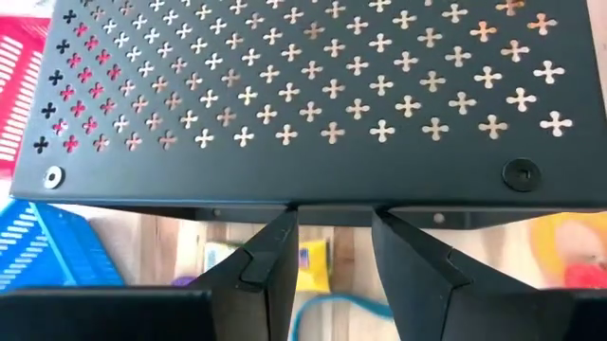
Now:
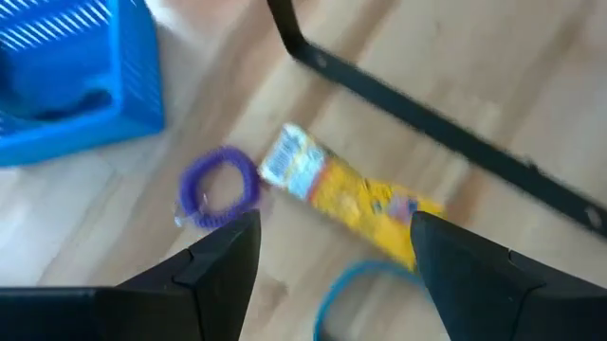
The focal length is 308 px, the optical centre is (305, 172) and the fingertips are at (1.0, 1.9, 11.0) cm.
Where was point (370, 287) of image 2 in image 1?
[320, 313]
